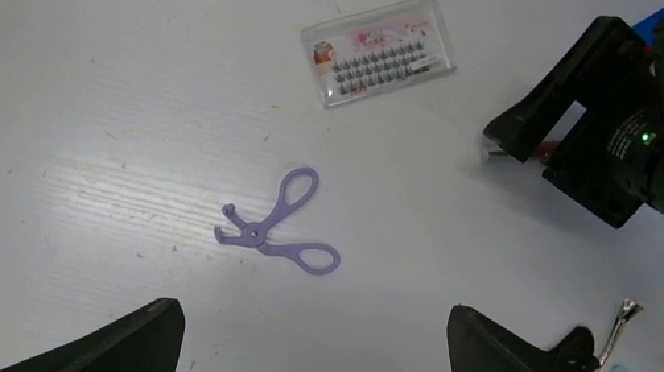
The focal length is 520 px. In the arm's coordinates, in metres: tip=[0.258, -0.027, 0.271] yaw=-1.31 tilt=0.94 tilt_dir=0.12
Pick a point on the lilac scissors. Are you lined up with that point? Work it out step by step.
Lilac scissors: at (251, 231)
Where the gripper would land if it went straight down: (263, 290)
Gap right in the picture ≈ -0.011 m
Gap up in the picture ≈ 0.045 m
Picture right, in the arm's axes = (cos(yaw), sin(yaw)) = (cos(-1.31), sin(-1.31)) = (0.258, -0.966)
Picture up, in the arm's axes = (-sin(yaw), cos(yaw)) = (0.966, 0.258)
Move = gap right × picture right + gap up × picture up = -0.011 × (0.258, -0.966) + 0.045 × (0.966, 0.258) = (0.041, 0.022) m
Target = tip + move = (0.258, -0.027) + (0.041, 0.022) = (0.299, -0.005) m
Distance to move = √(0.041² + 0.022²) = 0.047 m
Lined up (within 0.02 m)? 0.047 ≥ 0.02, so no
